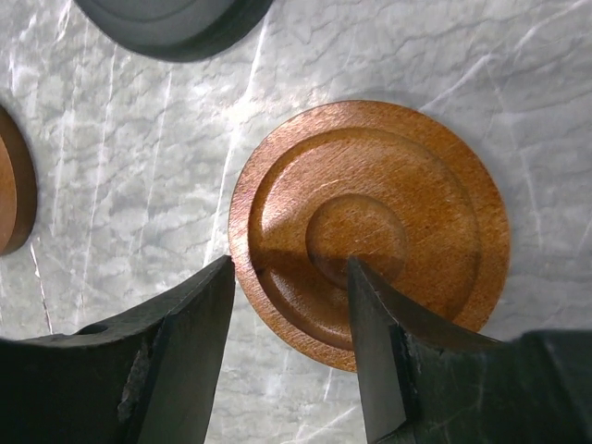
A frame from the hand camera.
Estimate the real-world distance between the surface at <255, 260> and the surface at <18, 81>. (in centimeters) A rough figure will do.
17 centimeters
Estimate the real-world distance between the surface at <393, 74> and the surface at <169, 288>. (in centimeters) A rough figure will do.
15 centimeters
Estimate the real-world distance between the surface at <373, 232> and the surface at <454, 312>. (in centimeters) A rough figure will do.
4 centimeters
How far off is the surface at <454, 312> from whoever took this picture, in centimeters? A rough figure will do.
14 centimeters
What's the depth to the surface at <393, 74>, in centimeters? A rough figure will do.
13 centimeters
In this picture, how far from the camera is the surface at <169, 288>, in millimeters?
194 millimeters
